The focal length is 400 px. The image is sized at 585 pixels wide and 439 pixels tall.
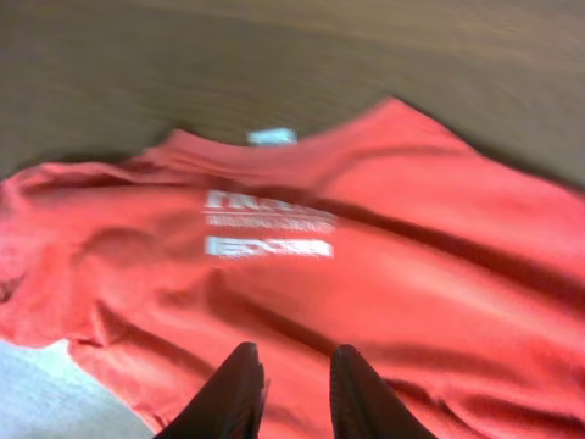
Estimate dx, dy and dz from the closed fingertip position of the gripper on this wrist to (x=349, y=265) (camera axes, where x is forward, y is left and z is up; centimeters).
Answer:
(21.3, -4.4, -0.1)

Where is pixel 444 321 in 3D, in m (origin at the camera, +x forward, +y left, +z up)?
(0.294, -0.113, -0.076)

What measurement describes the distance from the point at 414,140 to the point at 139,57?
0.246m

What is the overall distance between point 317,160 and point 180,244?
13.4 cm

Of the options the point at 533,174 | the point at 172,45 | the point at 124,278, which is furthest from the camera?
the point at 124,278

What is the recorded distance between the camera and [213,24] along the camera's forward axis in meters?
0.322

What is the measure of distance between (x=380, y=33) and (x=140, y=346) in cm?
33.7

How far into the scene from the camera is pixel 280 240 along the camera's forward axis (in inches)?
12.01

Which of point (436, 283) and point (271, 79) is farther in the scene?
point (271, 79)

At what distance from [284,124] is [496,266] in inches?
7.46

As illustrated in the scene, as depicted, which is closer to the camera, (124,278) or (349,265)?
(349,265)

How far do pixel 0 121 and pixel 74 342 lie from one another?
23.6 centimetres

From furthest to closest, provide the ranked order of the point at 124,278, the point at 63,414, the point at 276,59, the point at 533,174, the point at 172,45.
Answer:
the point at 63,414 → the point at 124,278 → the point at 172,45 → the point at 276,59 → the point at 533,174

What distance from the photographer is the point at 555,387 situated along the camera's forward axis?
10.87 inches

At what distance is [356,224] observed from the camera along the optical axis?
295mm

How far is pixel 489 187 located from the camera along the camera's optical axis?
0.901ft

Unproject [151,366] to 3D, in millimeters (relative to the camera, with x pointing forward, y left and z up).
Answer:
(366, 131, -136)

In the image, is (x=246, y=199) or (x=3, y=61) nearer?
(x=246, y=199)

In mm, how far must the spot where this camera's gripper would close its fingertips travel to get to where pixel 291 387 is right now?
261

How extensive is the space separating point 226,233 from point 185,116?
4.30 inches

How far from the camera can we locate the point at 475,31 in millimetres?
270

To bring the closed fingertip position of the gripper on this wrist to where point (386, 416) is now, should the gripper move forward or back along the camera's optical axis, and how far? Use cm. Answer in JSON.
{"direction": "back", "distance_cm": 3.1}

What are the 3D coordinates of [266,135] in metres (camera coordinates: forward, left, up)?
(0.319, 0.021, 0.067)

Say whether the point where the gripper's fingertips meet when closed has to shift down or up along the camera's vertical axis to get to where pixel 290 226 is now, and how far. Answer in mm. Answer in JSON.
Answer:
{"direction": "up", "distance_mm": 29}

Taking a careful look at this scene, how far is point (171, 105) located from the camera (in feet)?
1.121

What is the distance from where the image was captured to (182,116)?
340mm

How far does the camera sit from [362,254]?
0.992 feet
